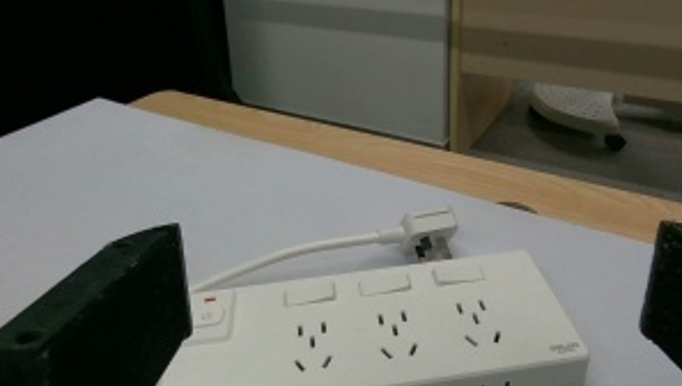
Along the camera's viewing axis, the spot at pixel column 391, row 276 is 29.4 centimeters out.
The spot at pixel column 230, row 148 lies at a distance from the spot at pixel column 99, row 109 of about 24.1 centimeters.
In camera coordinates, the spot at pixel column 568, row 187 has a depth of 44.2 centimeters.
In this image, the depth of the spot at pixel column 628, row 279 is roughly 30.9 centimeters.
